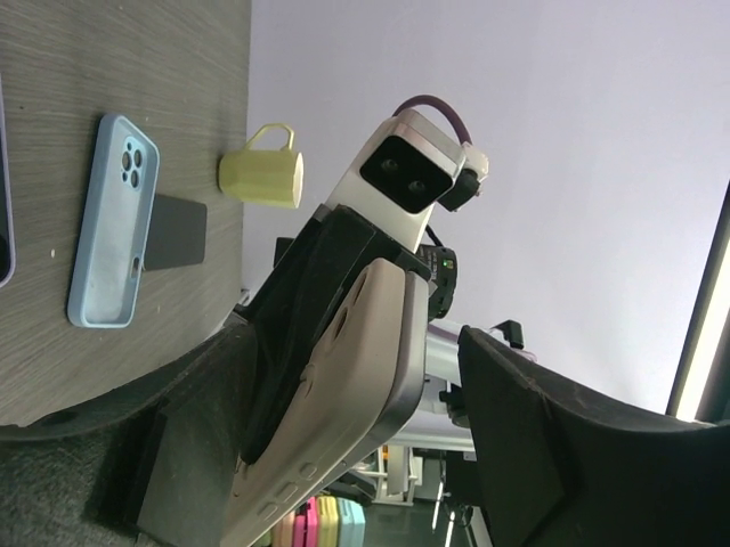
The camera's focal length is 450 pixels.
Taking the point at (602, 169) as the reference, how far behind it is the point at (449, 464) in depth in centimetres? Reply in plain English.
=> It's 30.6cm deeper.
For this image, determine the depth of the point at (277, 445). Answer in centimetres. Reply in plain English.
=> That's 15.2cm.
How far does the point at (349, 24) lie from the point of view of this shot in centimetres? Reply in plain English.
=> Depth: 75.8cm.
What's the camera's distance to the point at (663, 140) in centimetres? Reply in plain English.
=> About 80.5cm from the camera.
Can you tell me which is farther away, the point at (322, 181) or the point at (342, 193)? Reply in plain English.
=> The point at (322, 181), it's more distant.
